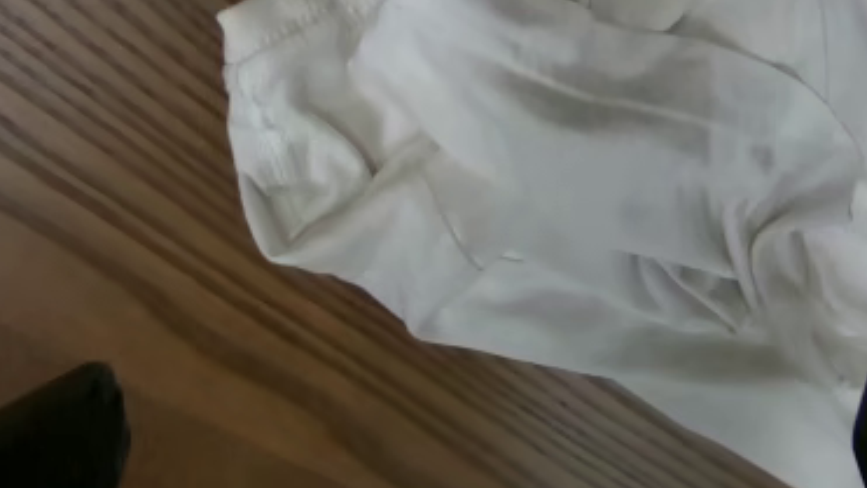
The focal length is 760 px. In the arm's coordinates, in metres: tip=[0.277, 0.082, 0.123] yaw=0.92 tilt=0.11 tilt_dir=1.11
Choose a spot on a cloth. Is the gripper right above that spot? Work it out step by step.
Cloth: pixel (690, 110)
Spot straight below the gripper: (444, 50)
Gap right in the image ≈ 0.076 m
Gap up in the image ≈ -0.021 m
Image right, in the arm's axes = (cos(yaw), sin(yaw)) = (cos(0.92), sin(0.92)) = (0.606, 0.796)
Image up, in the arm's axes = (-sin(yaw), cos(yaw)) = (-0.796, 0.606)
Move = gap right × image right + gap up × image up = 0.076 × (0.606, 0.796) + (-0.021) × (-0.796, 0.606) = (0.063, 0.048) m
Target = tip + move = (0.277, 0.082) + (0.063, 0.048) = (0.340, 0.130) m
Distance to move = √(0.063² + 0.048²) = 0.079 m
Lined up (within 0.02 m)? 0.079 ≥ 0.02, so no
